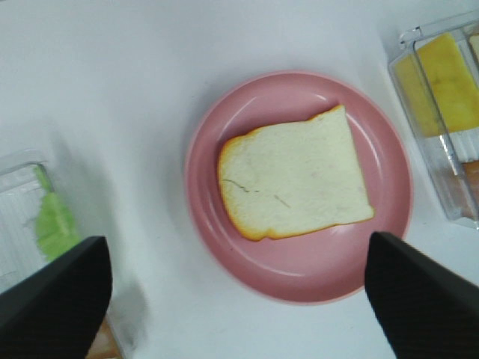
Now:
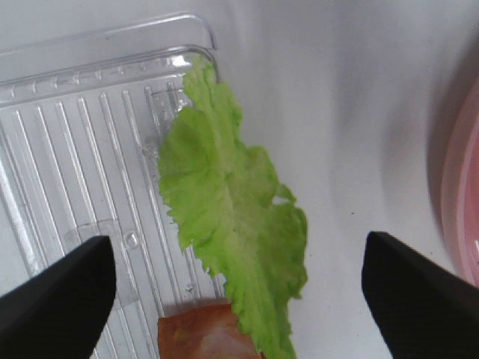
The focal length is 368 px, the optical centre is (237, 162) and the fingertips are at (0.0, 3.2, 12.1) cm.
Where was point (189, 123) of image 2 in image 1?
[49, 204]
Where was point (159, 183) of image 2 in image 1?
[38, 242]
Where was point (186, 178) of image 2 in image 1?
[51, 236]
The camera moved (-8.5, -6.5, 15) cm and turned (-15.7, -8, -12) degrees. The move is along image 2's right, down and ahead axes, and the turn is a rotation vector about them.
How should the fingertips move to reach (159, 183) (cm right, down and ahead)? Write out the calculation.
In image 1: (38, 242)
Lens distortion: small
With the camera's turn undone = (38, 242) rotated by (15.7, 8, 12) degrees = (100, 104)
Disparity in y = 104 - 183 = -79 px
Pixels from centre = 104 - 162 = -58 px
Depth = (focal length * move down - pixels from centre * move ahead) / disparity = (368 * (-6.5) - (-58) * 15) / (-79) = (-2392 - (-870)) / (-79) = -1522 / (-79) = 19.3 cm
Right of the camera = (x - centre x) * depth / focal length = (159 - 237) * 19.3 / 368 = -4.1 cm
Down from the camera = (y - centre y) * depth / focal length = (183 - 162) * 19.3 / 368 = 1.1 cm
Offset = (right, down, depth) - fingertips = (-4.1, 1.1, 19.3) - (0.0, 3.2, 12.1) = (-4.1, -2.1, 7.2) cm
Between the fingers? no
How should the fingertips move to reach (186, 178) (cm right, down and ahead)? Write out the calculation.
In image 1: (51, 236)
Lens distortion: small
With the camera's turn undone = (51, 236) rotated by (15.7, 8, 12) degrees = (112, 101)
Disparity in y = 101 - 178 = -77 px
Pixels from centre = 101 - 162 = -61 px
Depth = (focal length * move down - pixels from centre * move ahead) / disparity = (368 * (-6.5) - (-61) * 15) / (-77) = (-2392 - (-915)) / (-77) = -1477 / (-77) = 19.2 cm
Right of the camera = (x - centre x) * depth / focal length = (186 - 237) * 19.2 / 368 = -2.7 cm
Down from the camera = (y - centre y) * depth / focal length = (178 - 162) * 19.2 / 368 = 0.8 cm
Offset = (right, down, depth) - fingertips = (-2.7, 0.8, 19.2) - (0.0, 3.2, 12.1) = (-2.7, -2.4, 7.1) cm
Between the fingers? no
